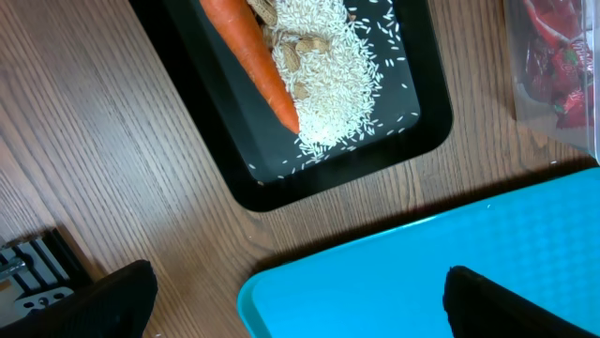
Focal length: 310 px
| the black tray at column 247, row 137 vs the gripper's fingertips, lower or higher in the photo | higher |
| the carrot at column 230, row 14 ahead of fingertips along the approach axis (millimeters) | 171 |
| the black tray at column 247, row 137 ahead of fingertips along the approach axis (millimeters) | 190 |
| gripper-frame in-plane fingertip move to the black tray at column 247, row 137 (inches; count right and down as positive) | -1.9, 0.9 |
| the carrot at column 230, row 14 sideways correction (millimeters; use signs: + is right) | -50 |
